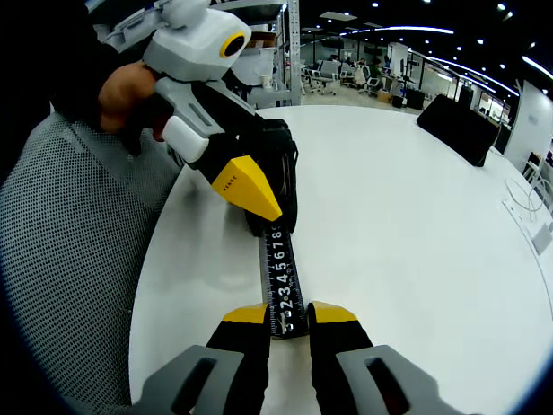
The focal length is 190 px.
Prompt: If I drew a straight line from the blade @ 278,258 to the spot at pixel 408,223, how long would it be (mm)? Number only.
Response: 144

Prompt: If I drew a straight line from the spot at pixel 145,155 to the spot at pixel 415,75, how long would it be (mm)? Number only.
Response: 5667

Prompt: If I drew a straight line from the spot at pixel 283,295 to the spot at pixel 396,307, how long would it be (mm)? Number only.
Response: 89

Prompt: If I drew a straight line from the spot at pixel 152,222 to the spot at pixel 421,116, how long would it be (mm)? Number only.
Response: 659

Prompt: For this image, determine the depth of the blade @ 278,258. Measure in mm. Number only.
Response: 135

